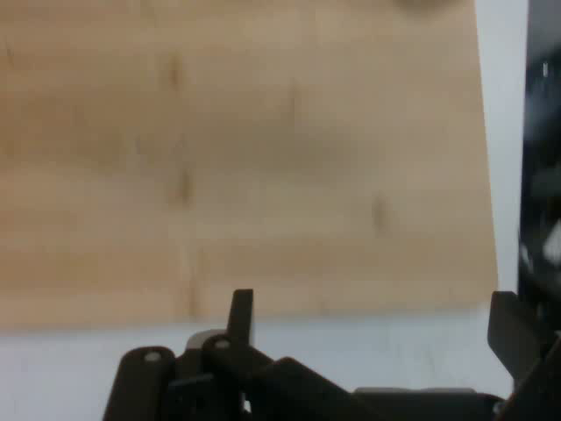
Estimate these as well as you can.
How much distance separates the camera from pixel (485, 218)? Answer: 325 mm
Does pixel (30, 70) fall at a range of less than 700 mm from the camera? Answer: Yes
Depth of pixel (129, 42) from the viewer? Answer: 325 mm
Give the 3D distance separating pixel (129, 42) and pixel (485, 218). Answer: 242 mm
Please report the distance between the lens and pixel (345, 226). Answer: 327 mm
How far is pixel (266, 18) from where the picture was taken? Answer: 324 mm
